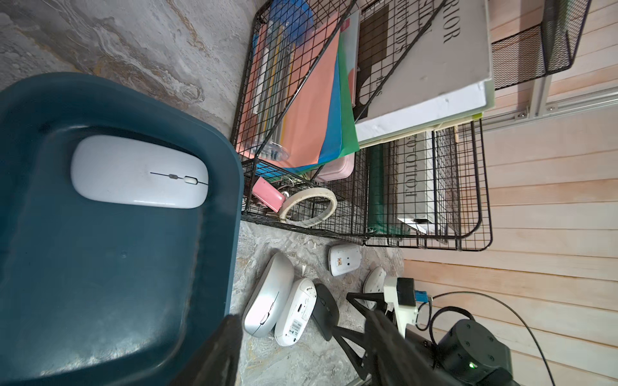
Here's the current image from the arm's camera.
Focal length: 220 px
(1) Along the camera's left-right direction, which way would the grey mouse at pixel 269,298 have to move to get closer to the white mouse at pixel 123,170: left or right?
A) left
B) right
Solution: A) left
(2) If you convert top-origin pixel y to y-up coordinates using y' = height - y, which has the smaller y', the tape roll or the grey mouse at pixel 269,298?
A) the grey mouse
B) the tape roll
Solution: A) the grey mouse
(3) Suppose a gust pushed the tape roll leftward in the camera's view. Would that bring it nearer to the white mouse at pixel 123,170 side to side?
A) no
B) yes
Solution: B) yes
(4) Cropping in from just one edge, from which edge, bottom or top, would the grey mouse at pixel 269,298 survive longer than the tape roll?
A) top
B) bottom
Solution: A) top
